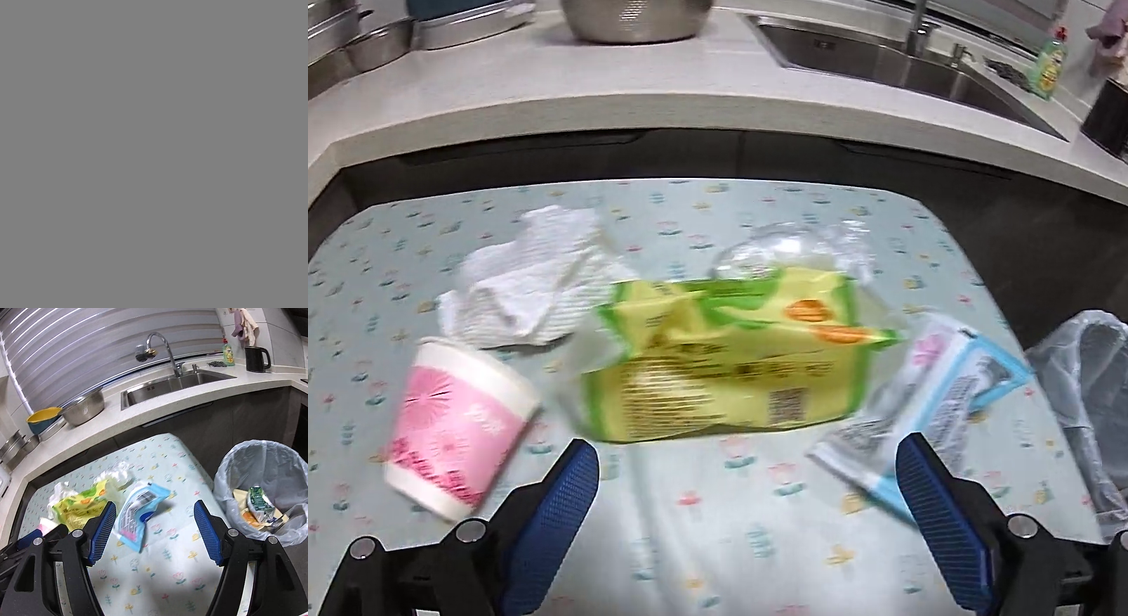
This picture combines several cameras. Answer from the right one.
For the yellow-green wrapper near 729,369, the width is 8.8 cm.
End to end, the yellow-green wrapper near 729,369 spans about 13.0 cm.
When the flower-print table near 714,567 and the yellow-green wrapper near 729,369 are compared by camera distance, the farther is the yellow-green wrapper.
